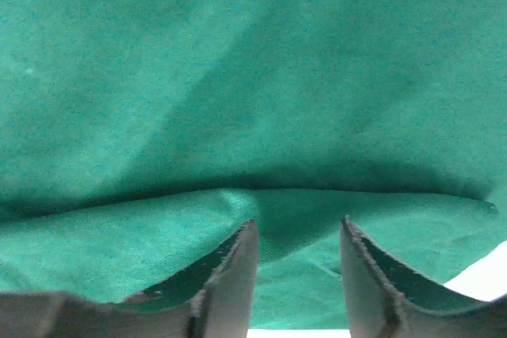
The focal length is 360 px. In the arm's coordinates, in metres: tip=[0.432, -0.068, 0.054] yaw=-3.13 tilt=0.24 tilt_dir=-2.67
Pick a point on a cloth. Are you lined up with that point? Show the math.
Cloth: pixel (173, 112)
Spot straight below the gripper: (280, 162)
Offset right in the picture ≈ -0.044 m
Offset up in the picture ≈ 0.035 m
Picture right, in the arm's axes = (cos(yaw), sin(yaw)) = (cos(-3.13), sin(-3.13)) = (-1.000, -0.012)
Picture up, in the arm's axes = (-sin(yaw), cos(yaw)) = (0.012, -1.000)
Move = offset right · picture right + offset up · picture up = -0.044 · (-1.000, -0.012) + 0.035 · (0.012, -1.000) = (0.044, -0.034) m
Goal = tip + move = (0.432, -0.068) + (0.044, -0.034) = (0.476, -0.102) m
Length of the move = √(0.044² + (-0.034)²) = 0.056 m
Lined up (within 0.02 m)? 0.056 ≥ 0.02, so no
